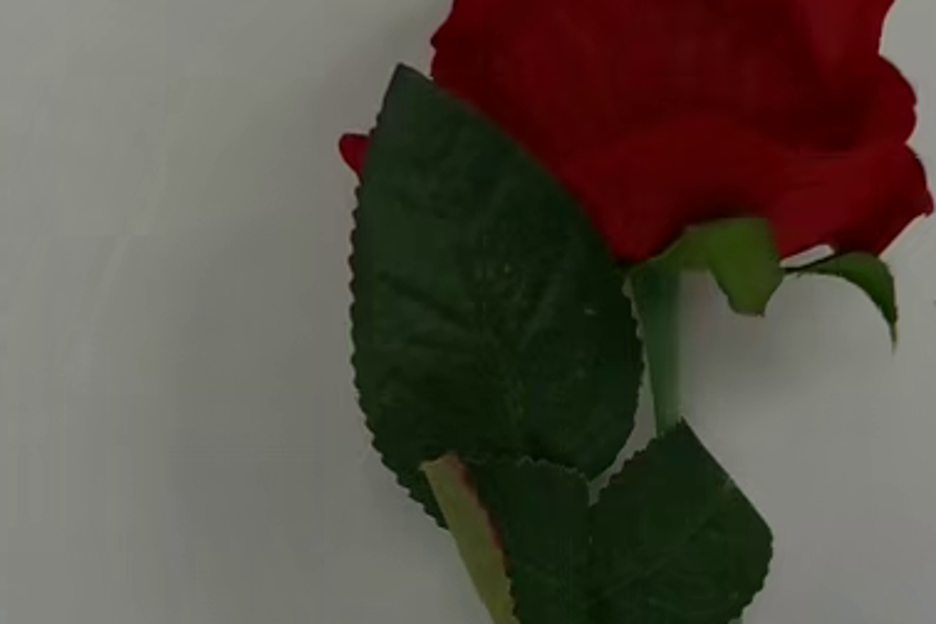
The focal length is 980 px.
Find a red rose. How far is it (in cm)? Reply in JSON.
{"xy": [664, 33], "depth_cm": 13.5}
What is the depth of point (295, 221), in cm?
17.7
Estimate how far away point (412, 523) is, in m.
0.171
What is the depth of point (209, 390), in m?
0.168
